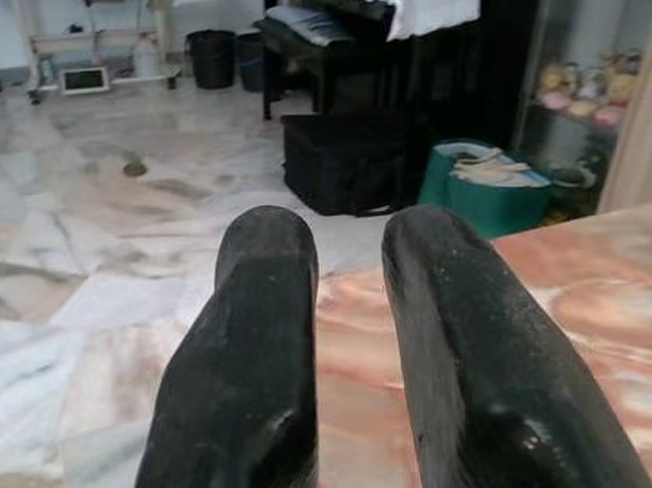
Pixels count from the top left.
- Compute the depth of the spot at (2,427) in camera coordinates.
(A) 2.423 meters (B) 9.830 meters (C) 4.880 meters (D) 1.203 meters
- (D) 1.203 meters
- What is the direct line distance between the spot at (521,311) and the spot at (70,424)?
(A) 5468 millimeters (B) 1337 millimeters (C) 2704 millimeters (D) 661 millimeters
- (B) 1337 millimeters
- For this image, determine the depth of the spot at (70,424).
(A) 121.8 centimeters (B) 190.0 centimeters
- (A) 121.8 centimeters
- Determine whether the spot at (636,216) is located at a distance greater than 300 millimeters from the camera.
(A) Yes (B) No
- (A) Yes
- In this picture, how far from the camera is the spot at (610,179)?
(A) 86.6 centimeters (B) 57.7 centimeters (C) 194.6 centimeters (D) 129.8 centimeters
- (D) 129.8 centimeters
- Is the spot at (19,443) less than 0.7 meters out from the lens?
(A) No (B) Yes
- (A) No
